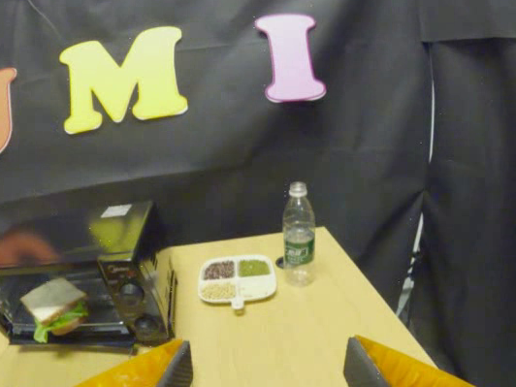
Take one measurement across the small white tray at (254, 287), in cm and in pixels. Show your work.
Physical size ~ 15.8 cm
Opposite edges: (198, 282), (275, 282)
Apparent size = 275 - 198 = 77 px
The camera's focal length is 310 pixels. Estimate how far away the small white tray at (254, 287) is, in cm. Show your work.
Distance = focal length * physical size / apparent size = 310 * 15.8 / 77 = 63.6 cm
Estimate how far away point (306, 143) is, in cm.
78.7
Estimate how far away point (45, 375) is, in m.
0.377
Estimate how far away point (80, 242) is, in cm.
43.4
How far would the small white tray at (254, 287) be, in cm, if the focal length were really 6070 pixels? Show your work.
Distance = focal length * physical size / apparent size = 6070 * 15.8 / 77 = 1245.5 cm
